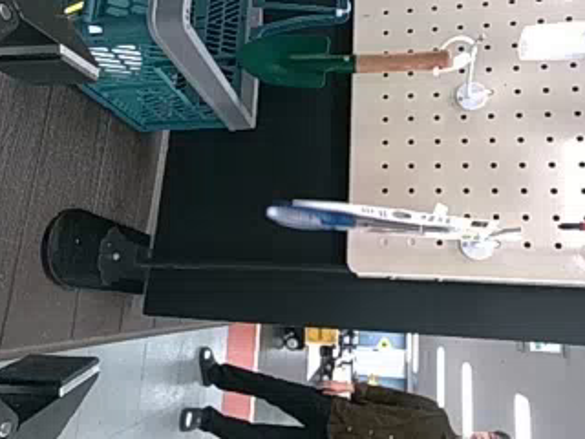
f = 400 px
Prompt: What's farther from the viewpoint: the point at (174, 17) or the point at (264, 171)?
(A) the point at (174, 17) (B) the point at (264, 171)
Response: B

Prompt: camera to the point at (551, 300) distance pls
(A) 424 mm (B) 756 mm
Response: A

Prompt: What's the camera's distance to the point at (247, 286)?
(A) 499 mm (B) 2007 mm (C) 4026 mm (D) 1000 mm
Response: A

Prompt: how far away is the point at (472, 97) from the camera in this shot
(A) 453 mm (B) 112 mm (C) 226 mm (D) 908 mm
Response: A

Prompt: Less than 200 mm between the lens and the point at (474, 295)?
(A) Yes (B) No
Response: B

